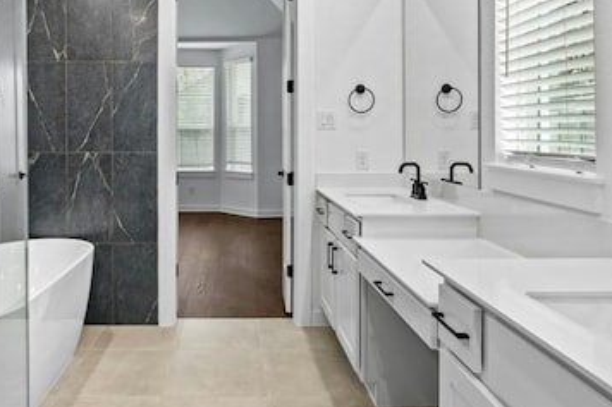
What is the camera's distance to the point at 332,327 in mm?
3425

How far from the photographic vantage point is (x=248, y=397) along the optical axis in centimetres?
278

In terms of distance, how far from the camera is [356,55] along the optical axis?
3617mm

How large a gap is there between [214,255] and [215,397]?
293 centimetres

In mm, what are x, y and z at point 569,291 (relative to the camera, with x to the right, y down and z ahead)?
(588, 190, 1399)

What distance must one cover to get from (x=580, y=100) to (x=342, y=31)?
1918 millimetres

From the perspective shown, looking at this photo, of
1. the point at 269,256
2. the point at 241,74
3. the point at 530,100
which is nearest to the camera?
the point at 530,100

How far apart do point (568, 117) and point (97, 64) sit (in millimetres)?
2632

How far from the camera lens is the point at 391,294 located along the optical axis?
7.17 ft

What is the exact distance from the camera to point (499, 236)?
8.38 ft

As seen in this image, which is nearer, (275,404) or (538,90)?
(538,90)

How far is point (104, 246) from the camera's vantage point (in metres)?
3.54

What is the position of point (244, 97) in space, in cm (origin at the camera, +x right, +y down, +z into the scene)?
(-87, -150, 783)

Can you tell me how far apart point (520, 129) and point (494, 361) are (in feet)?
4.33

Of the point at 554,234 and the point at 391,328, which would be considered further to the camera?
the point at 391,328

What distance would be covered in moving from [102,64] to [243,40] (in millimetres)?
4386

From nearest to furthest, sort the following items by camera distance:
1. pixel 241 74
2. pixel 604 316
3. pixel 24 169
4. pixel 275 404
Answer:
pixel 604 316 < pixel 24 169 < pixel 275 404 < pixel 241 74

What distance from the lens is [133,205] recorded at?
3525mm

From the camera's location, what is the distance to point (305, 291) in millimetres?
3741

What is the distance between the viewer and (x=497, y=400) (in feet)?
4.32

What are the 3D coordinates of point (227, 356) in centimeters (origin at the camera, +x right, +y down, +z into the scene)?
(-45, 84, 323)

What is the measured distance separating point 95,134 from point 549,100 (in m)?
2.55

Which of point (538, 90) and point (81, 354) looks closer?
point (538, 90)
